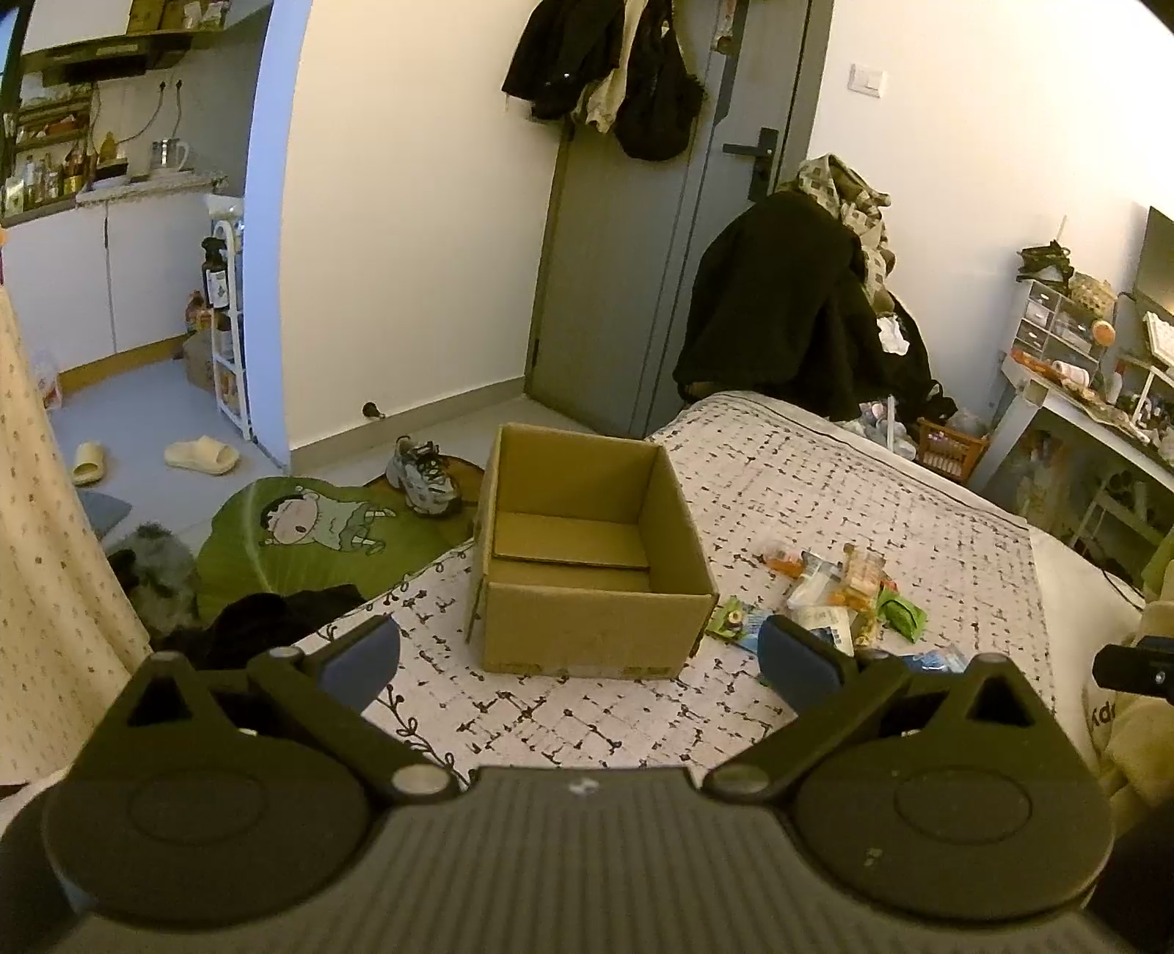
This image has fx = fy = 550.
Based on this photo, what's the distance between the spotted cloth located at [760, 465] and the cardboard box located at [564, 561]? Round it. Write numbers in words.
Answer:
Thirty-four centimetres
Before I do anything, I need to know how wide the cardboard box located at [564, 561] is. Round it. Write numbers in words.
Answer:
Fifteen centimetres
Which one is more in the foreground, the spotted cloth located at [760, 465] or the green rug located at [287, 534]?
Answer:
The spotted cloth
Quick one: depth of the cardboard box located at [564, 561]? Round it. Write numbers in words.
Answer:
Forty-six centimetres
